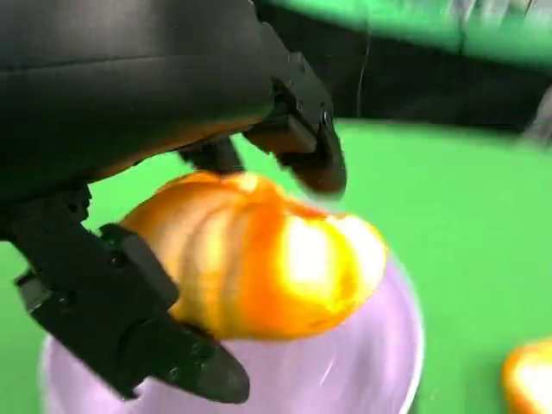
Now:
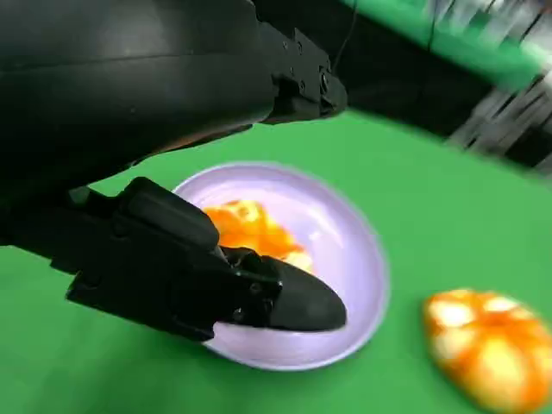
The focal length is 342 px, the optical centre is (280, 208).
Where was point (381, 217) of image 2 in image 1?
[416, 241]
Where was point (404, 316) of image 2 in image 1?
[466, 392]
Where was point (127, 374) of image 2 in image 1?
out of view
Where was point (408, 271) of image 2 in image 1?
[465, 314]
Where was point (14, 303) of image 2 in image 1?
out of view
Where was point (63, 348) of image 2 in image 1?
out of view
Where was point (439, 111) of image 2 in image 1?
[492, 119]
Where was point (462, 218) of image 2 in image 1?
[544, 229]
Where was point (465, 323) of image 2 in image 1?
out of view
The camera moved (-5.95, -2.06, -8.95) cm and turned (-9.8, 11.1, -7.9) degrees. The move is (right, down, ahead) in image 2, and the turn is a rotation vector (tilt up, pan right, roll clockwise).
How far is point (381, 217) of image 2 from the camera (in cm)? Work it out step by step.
Same point in image 1: (416, 241)
Lens distortion: small
Without the rotation = (416, 241) rotated by (9.8, -11.1, 7.9) degrees = (342, 195)
Parallax in x = 342 − 381 = -39 px
Pixels from centre = 342 − 280 = 62 px
Depth = (focal length × move right − pixels from centre × move ahead) / parallax = (342 × (-5.95) − 62 × (-8.95)) / (-39) = (-2034.9 − (-554.9)) / (-39) = -1480 / (-39) = 37.9 cm
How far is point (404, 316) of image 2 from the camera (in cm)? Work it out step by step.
Same point in image 1: (466, 392)
Lens distortion: small
Without the rotation = (466, 392) rotated by (9.8, -11.1, 7.9) degrees = (359, 328)
Parallax in x = 359 − 404 = -45 px
Pixels from centre = 359 − 280 = 79 px
Depth = (focal length × move right − pixels from centre × move ahead) / parallax = (342 × (-5.95) − 79 × (-8.95)) / (-45) = (-2034.9 − (-707.05)) / (-45) = -1327.85 / (-45) = 29.5 cm
